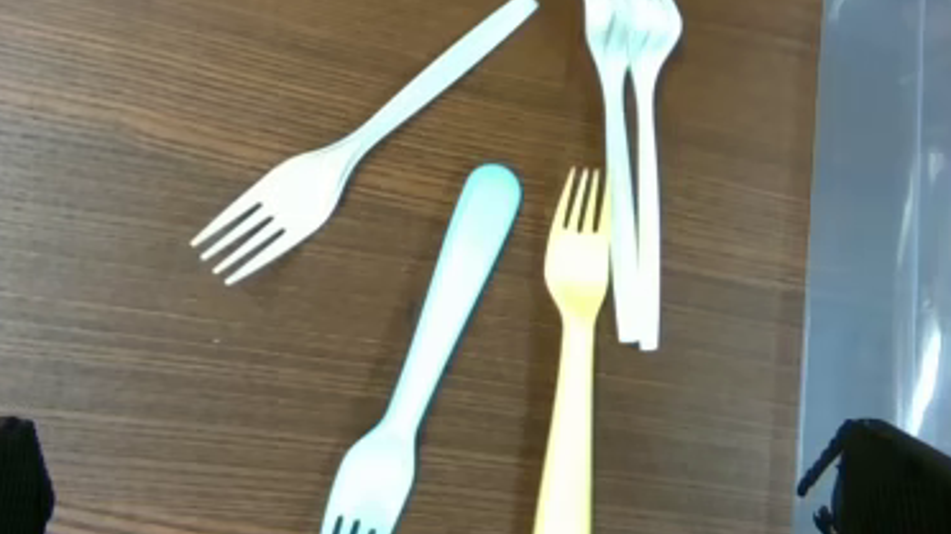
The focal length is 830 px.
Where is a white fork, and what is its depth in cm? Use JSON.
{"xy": [274, 215], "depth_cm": 29.7}
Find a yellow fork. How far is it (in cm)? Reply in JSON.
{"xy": [576, 254], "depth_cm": 31.7}
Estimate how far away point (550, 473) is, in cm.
29.7
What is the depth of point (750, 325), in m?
0.33
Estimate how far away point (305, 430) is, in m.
0.29
